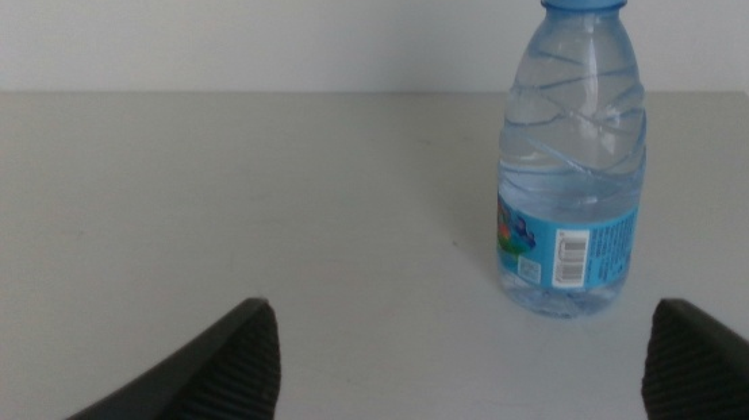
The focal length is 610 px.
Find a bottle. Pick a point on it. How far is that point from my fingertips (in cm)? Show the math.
Where the fingertips would meet: pixel (466, 339), depth ≈ 11.9 cm
Bottle: pixel (572, 138), depth ≈ 25.0 cm
Forward = object depth - fingertip depth = 25.0 - 11.9 = 13.1 cm
Right of the fingertips ≈ 5.1 cm
Down from the fingertips ≈ -4.7 cm
Straight-line distance = sqrt(forward^2 + right^2 + down^2) = sqrt(13.1^2 + 5.1^2 + (-4.7)^2) = 14.8 cm
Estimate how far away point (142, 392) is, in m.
0.08
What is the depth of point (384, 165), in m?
0.45
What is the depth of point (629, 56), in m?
0.24
